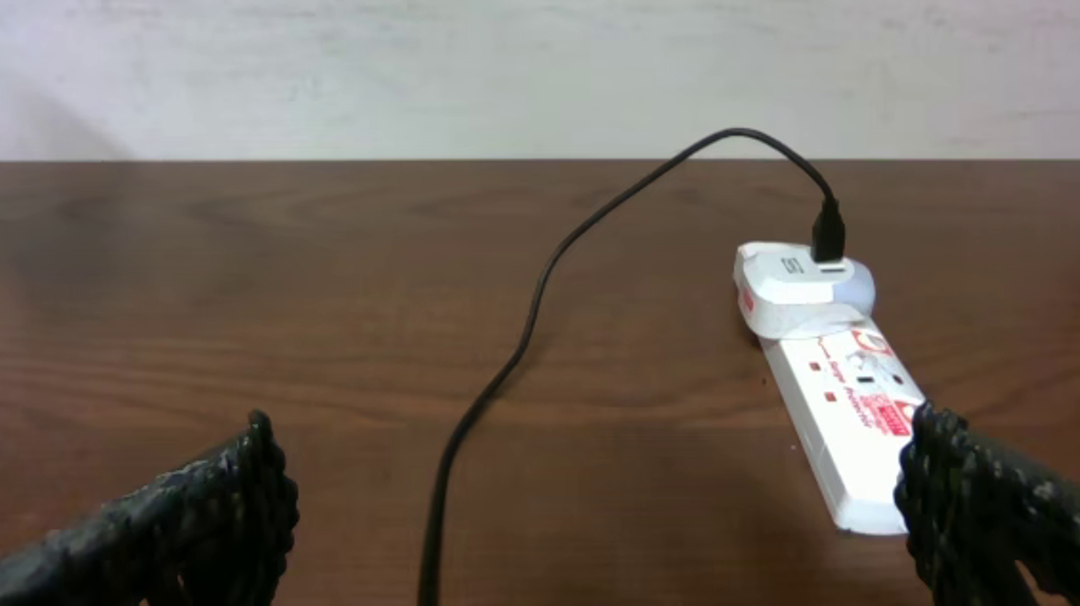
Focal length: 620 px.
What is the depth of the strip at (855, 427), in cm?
30.3
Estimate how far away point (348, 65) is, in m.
0.571
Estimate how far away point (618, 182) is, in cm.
57.7
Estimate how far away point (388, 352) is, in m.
0.372
